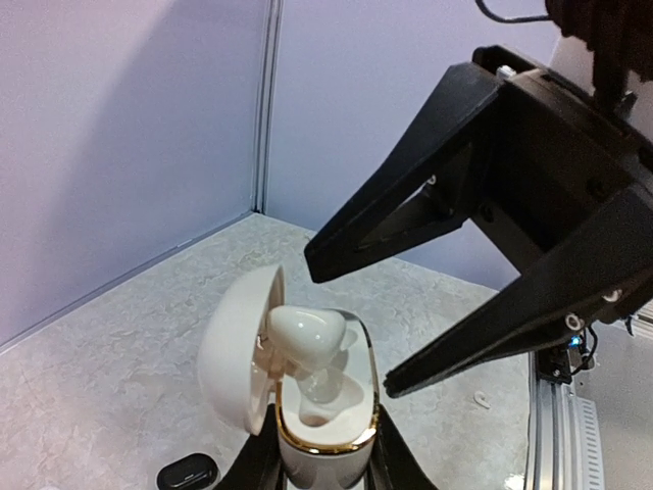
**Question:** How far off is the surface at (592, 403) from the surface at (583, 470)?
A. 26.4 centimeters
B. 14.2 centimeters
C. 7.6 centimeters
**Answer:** B.

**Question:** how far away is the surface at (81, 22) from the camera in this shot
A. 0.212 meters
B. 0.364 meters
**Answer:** B.

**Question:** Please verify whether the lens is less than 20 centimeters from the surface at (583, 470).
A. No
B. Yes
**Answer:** A.

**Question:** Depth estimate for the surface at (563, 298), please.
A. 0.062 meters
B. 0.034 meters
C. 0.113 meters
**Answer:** A.

